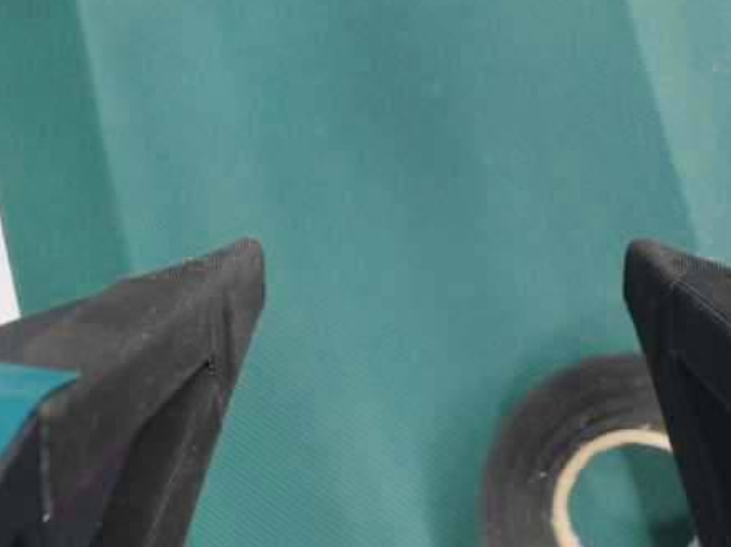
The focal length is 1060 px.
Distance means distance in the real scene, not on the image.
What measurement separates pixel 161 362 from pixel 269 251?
0.468 feet

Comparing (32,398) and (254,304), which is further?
(254,304)

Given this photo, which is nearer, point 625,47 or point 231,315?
point 231,315

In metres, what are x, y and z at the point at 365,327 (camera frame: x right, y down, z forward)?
(0.000, 0.013, 0.260)

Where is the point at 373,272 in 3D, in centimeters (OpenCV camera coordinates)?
(0.2, 0.0, 26.0)

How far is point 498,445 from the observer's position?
0.235 metres

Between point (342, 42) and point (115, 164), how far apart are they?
0.067m

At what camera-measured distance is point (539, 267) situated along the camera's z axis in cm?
25.3

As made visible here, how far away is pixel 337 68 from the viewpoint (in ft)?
0.872

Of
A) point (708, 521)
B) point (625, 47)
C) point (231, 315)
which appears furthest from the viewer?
point (625, 47)

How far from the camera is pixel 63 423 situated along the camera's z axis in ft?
0.317

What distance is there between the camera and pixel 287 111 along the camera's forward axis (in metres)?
0.267

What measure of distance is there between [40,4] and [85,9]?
1.3 cm

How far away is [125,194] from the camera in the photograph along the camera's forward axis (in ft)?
0.895

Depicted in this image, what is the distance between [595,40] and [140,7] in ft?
0.388

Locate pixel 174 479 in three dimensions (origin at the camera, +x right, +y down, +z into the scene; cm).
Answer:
(-2.4, 2.6, 13.4)

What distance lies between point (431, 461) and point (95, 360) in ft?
0.516

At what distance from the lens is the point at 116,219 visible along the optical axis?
273 millimetres

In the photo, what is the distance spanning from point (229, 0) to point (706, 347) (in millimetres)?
183

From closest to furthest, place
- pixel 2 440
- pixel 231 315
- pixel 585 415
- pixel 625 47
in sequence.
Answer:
pixel 2 440, pixel 231 315, pixel 585 415, pixel 625 47

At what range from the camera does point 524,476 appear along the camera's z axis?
0.234m

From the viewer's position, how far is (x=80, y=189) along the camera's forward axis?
10.83 inches

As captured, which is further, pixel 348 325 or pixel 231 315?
pixel 348 325
